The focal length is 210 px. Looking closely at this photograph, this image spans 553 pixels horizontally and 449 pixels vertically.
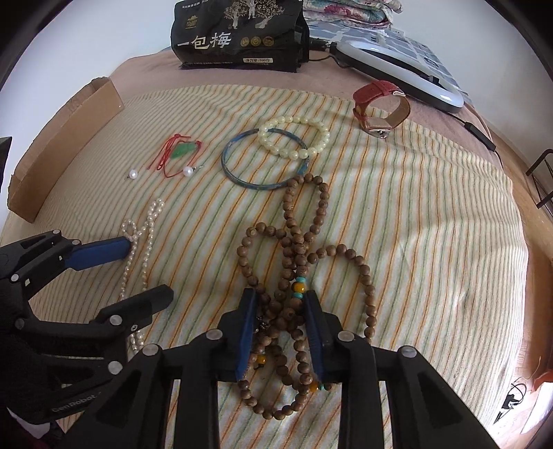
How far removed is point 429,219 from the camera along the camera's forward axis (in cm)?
13.3

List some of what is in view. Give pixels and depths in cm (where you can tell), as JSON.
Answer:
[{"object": "black snack bag", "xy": [238, 35]}, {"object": "wooden bead necklace", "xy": [297, 252]}, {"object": "red leather watch", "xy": [380, 107], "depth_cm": 19.6}]

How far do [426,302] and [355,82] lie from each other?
0.283 meters

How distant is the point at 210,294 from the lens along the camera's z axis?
0.122 m

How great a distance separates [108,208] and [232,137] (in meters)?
0.134

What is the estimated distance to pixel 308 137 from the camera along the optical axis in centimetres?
16.8

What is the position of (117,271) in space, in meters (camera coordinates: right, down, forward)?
(-0.123, 0.024, 0.128)

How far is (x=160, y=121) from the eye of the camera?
0.633 feet

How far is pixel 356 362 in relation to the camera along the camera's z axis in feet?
0.204

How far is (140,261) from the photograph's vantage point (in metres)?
0.131

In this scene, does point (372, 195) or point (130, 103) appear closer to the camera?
point (372, 195)

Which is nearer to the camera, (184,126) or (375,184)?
(375,184)

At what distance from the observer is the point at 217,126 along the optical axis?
17.9cm

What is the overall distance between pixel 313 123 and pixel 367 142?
5.3 centimetres

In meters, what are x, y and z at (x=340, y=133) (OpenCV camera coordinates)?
(0.057, -0.097, 0.170)

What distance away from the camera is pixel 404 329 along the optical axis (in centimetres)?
10.8

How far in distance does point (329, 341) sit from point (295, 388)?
50 mm

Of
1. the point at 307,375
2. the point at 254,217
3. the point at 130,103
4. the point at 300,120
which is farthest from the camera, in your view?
the point at 130,103
